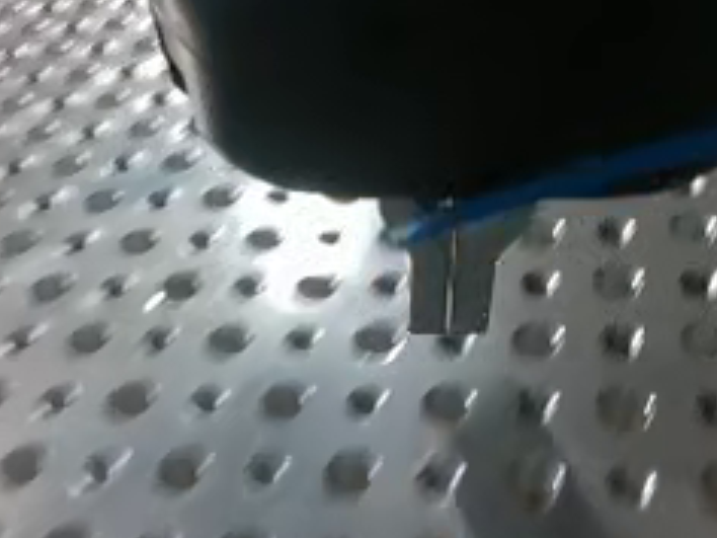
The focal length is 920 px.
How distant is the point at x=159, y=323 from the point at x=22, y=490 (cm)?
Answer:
Roughly 4.1 cm in a straight line.
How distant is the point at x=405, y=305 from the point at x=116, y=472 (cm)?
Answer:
Roughly 6.0 cm in a straight line.
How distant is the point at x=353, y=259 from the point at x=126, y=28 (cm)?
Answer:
Roughly 14.1 cm in a straight line.
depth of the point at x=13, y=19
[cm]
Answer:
It's roughly 30.5 cm from the lens.
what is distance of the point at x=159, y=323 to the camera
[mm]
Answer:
184 mm, roughly.
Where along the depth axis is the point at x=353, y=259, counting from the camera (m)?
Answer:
The point at x=353, y=259 sits about 0.188 m away.
